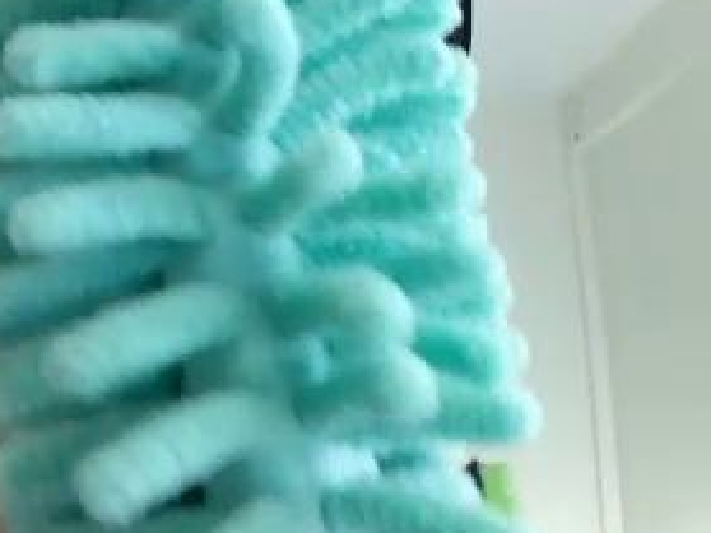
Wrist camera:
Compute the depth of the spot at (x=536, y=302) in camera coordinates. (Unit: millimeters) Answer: 3691mm
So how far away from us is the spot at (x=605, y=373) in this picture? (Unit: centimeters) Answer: 359.4cm
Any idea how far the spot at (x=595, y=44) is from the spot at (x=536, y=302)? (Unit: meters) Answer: 1.068m
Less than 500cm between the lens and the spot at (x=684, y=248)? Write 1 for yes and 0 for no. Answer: 1
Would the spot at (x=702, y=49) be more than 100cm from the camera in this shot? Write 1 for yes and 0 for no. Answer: 1
